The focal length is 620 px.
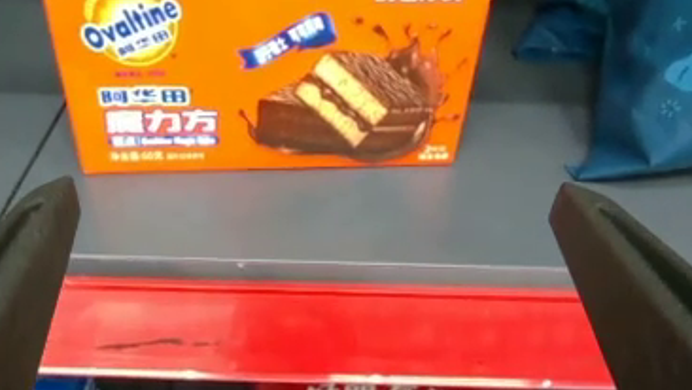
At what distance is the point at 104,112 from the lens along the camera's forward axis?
0.877ft

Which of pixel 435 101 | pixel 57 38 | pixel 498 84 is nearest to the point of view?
pixel 57 38

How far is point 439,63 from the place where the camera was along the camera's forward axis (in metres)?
0.292

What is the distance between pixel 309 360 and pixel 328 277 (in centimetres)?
3.6

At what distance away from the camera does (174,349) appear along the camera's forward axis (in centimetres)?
24.9

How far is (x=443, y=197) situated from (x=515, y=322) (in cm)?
6.9

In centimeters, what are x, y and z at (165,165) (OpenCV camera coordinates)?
(-8.7, -1.4, 29.1)

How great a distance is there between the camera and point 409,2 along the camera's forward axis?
270mm

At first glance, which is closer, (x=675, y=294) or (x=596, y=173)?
(x=675, y=294)

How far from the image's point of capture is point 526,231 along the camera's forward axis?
28.4 centimetres

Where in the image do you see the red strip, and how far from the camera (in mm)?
(299,330), 252 mm

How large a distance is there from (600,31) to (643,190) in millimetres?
166

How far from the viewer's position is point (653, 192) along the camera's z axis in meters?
0.314

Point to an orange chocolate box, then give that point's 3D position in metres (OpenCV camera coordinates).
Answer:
(269,46), at (-0.033, -0.064, 0.266)

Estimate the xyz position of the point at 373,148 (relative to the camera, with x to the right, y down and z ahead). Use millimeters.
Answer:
(13, -23, 311)

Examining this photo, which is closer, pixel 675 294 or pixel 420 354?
pixel 675 294

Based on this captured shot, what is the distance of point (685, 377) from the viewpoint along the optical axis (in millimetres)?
88

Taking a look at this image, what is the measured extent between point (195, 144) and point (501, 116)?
18.3 centimetres

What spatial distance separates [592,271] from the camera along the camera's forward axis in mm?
116
